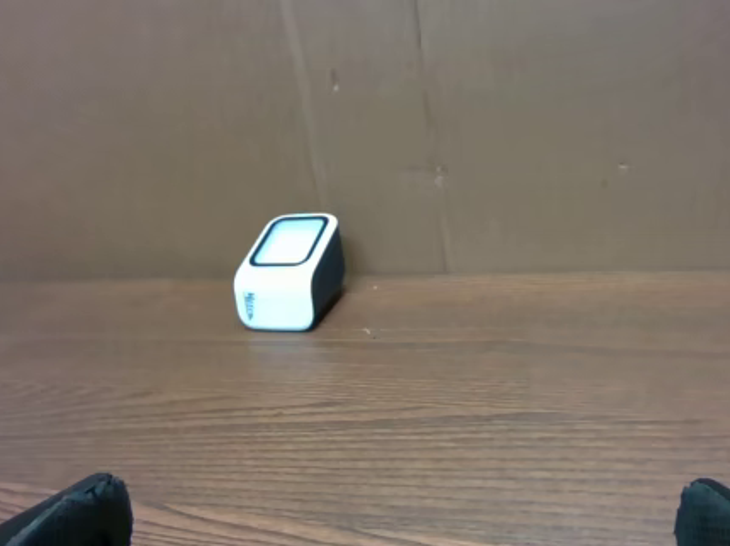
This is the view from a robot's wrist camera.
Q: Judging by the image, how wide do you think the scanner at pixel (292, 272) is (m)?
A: 0.116 m
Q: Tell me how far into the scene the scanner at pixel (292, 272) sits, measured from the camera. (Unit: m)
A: 0.553 m
